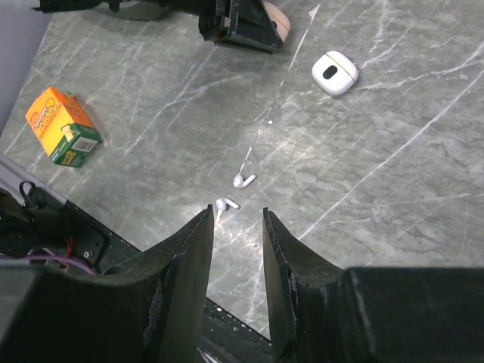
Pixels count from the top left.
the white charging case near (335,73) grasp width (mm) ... 53
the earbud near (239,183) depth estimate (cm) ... 40.0
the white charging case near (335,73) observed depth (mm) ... 361
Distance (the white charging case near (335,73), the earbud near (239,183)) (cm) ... 18.3
